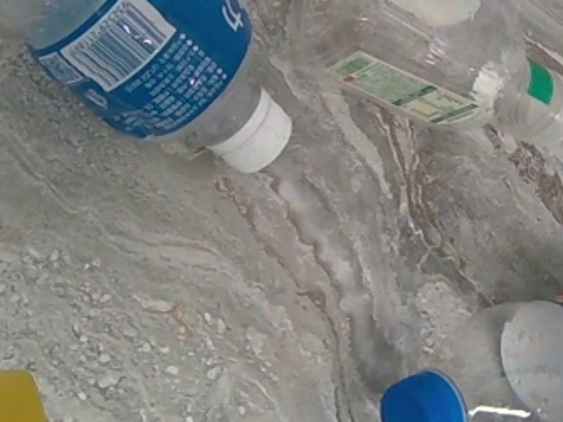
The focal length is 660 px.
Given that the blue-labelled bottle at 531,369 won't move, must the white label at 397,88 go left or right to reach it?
right
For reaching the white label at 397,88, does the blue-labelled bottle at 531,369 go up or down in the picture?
up
